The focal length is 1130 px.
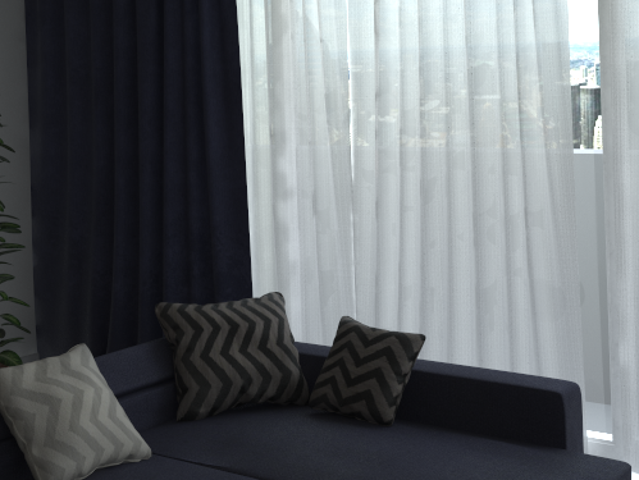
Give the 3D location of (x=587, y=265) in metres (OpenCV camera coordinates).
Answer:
(1.14, 0.10, 4.96)

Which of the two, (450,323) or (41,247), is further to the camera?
(41,247)

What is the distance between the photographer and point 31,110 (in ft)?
21.5

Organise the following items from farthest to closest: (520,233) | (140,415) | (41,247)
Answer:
(41,247) > (520,233) > (140,415)

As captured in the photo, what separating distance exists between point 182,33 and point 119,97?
540 mm

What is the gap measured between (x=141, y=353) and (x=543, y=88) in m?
2.01

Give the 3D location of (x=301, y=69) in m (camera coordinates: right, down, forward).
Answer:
(-0.09, -0.84, 5.54)

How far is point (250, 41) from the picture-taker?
567 cm

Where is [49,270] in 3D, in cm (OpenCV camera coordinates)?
(-158, 18, 663)

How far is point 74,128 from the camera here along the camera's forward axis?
634 cm

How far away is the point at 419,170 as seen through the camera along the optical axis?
208 inches

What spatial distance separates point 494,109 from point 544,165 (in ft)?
1.11

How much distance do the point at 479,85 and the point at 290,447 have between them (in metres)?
1.80

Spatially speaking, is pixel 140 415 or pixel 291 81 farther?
pixel 291 81

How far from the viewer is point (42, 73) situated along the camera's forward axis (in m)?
6.42

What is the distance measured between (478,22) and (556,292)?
1.21m

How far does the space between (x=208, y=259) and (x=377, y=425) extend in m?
1.80

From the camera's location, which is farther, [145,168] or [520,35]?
[145,168]

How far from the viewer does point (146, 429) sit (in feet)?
15.1

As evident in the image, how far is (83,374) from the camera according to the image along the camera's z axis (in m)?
4.12

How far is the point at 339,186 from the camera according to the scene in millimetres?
5493

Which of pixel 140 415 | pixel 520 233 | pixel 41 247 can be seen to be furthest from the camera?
pixel 41 247

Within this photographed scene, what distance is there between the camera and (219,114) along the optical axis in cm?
579
